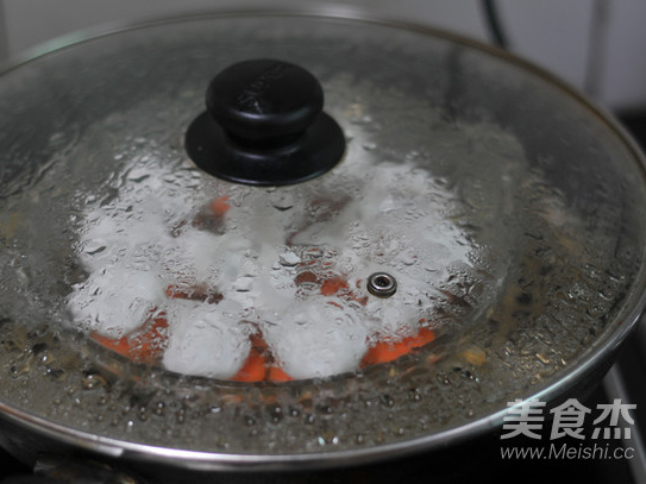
Query: Please compute the straight-line distance between the black lid knob at <264, 126> and point <332, 255>. I need it in inches.
Result: about 2.3 inches
Query: Range to the black lid knob at <264, 126>? I need it in inches.
Result: about 19.2 inches
Query: If I'm looking through this camera, how far away is point <447, 344>? I need it in inches.
Result: about 18.1 inches
Query: Point <332, 255> is how far from the camera? I need it in inches.
Result: about 19.0 inches
